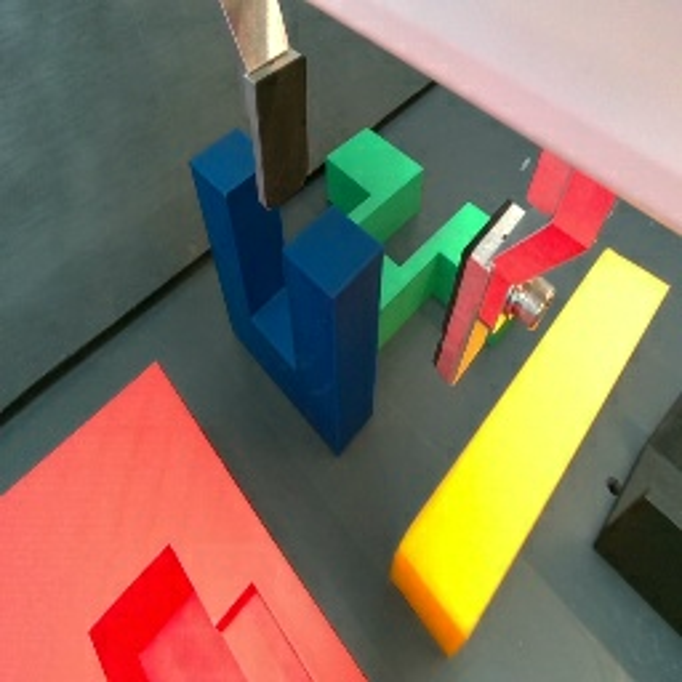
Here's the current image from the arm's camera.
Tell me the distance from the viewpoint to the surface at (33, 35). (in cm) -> Maybe 25.1 cm.
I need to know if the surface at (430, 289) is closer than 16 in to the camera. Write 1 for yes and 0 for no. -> 1
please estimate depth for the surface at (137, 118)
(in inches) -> 11.0 in.
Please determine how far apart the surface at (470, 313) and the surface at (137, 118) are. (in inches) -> Around 10.2 in, point to point.
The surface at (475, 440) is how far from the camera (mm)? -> Close to 197 mm.
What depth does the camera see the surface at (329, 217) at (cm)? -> Looks like 17.8 cm.
